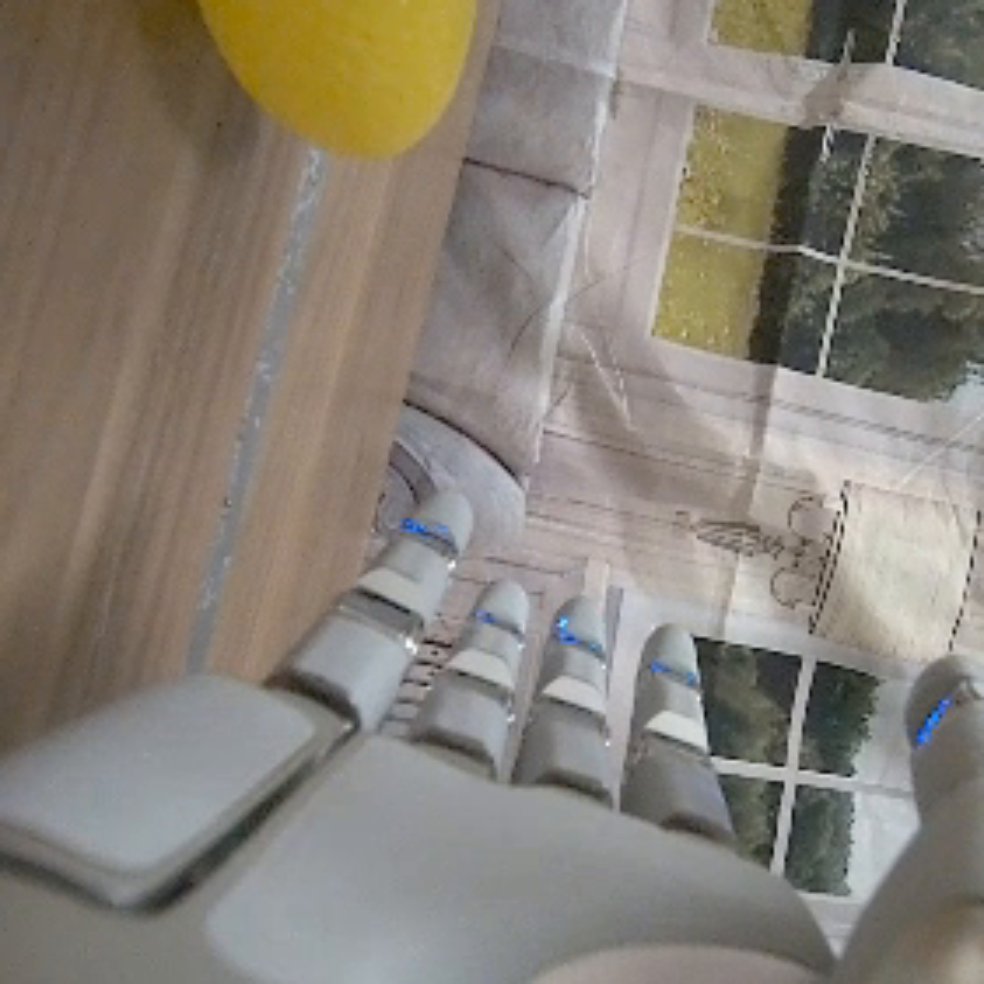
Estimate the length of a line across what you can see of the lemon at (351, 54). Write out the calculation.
True span ≈ 5.1 cm
Edges: (225, 54), (463, 54)
Span in the image = 463 - 225 = 238 px
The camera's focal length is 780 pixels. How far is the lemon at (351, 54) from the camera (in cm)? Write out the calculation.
Distance = focal length · true span / span in the image = 780 · 5.1 / 238 = 16.7 cm
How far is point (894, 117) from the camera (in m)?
0.521
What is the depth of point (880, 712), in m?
0.588
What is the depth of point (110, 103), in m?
0.148
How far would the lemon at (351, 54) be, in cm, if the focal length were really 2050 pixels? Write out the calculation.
Distance = focal length · true span / span in the image = 2050 · 5.1 / 238 = 43.9 cm
